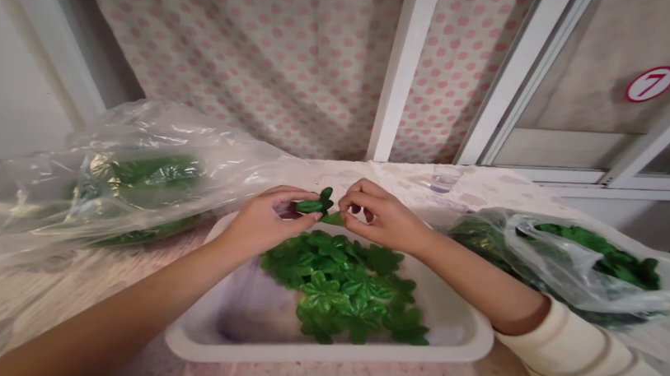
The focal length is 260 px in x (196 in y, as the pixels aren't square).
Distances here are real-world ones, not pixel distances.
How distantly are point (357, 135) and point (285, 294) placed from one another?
2.154ft

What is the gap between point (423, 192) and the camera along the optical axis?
23.90 inches

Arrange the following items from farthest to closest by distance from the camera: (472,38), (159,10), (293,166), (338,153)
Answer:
(338,153)
(472,38)
(159,10)
(293,166)

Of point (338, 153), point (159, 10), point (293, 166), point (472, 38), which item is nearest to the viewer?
point (293, 166)

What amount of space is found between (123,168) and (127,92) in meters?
0.762

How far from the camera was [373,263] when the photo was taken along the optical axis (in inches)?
14.23

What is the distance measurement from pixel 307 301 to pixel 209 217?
0.240 m

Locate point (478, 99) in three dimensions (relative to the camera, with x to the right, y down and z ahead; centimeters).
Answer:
(41.9, -34.9, 77.0)

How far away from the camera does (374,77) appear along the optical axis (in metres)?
0.696

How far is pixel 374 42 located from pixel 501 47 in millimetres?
331

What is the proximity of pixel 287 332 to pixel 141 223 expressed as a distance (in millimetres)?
219

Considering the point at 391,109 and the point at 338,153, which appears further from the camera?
the point at 338,153

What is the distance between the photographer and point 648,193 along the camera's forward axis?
1014 millimetres

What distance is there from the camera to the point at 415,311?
1.037 feet

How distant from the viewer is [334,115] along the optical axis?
76.5cm

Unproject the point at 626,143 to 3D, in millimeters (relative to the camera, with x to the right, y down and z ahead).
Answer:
(934, -194, 880)

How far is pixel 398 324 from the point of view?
29.9 cm

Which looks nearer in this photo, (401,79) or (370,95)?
(401,79)

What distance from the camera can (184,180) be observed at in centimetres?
30.4

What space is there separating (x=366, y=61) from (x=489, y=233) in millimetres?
617

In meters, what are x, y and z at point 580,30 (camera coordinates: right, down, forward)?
(0.594, -0.509, 0.640)

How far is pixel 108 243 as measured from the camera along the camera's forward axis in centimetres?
32.5

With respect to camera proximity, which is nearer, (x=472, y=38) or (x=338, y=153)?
(x=472, y=38)
